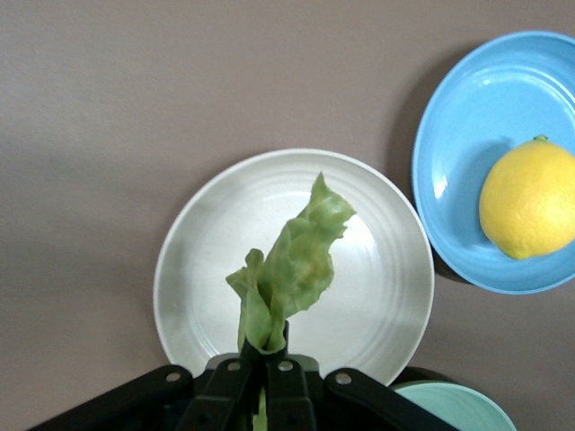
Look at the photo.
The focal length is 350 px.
Q: For this image, determine the depth of pixel [237, 29].
Options: 47.7 centimeters | 96.0 centimeters | 11.8 centimeters | 23.7 centimeters
A: 23.7 centimeters
Q: How far is pixel [382, 134] beyond the lettuce at [292, 264] as seen from the camera?
Options: 20.9 centimeters | 14.6 centimeters
A: 14.6 centimeters
Q: Range to pixel [515, 159]?
Options: 34.8 centimeters | 23.3 centimeters
A: 23.3 centimeters
